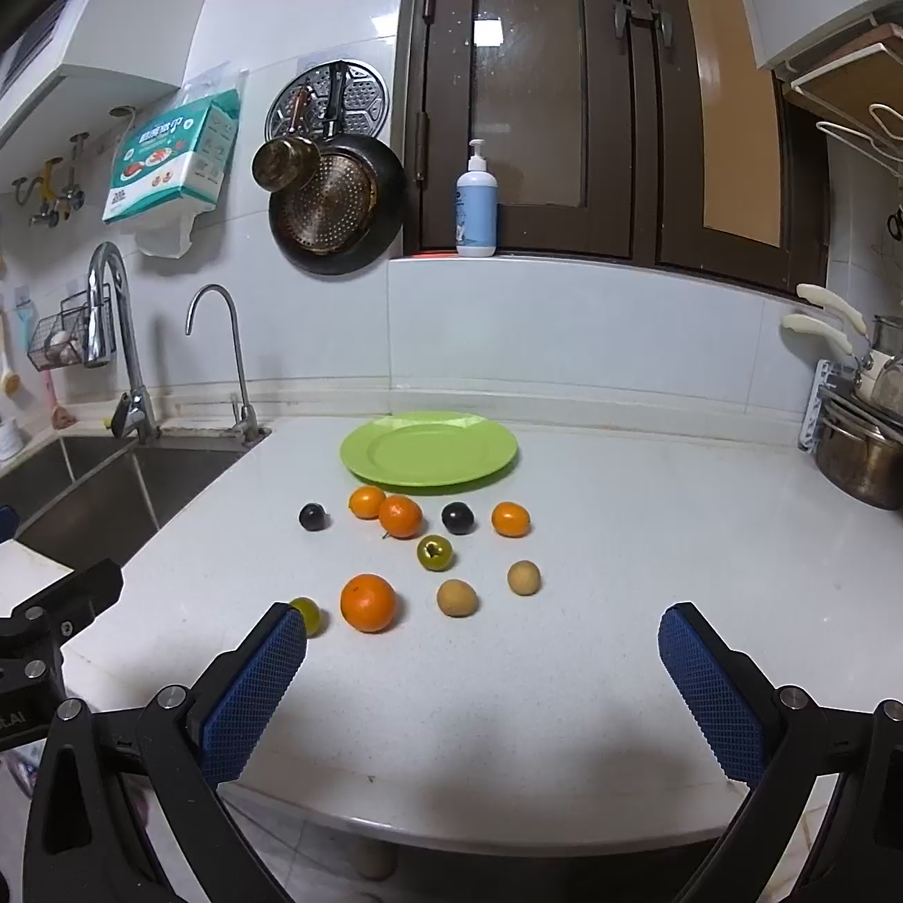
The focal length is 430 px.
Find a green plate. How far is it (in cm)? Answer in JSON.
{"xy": [424, 449], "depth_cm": 53.8}
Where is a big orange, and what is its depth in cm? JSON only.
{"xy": [366, 597], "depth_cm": 27.1}
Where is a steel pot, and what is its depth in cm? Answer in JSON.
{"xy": [849, 434], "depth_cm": 44.2}
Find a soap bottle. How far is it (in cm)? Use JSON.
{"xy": [478, 186], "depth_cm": 49.9}
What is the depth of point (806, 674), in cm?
22.5
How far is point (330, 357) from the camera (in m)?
0.635
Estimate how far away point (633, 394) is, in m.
0.621
